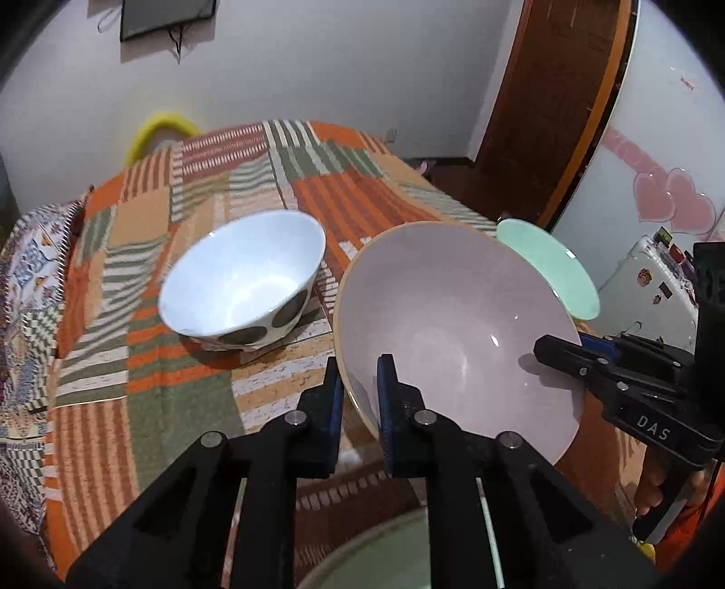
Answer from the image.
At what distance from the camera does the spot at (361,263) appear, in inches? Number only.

5.8

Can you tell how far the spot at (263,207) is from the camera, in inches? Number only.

13.6

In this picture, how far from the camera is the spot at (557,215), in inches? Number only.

41.0

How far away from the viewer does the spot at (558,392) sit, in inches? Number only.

5.3

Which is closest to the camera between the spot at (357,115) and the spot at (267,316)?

spot at (267,316)

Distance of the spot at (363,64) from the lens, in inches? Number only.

41.7

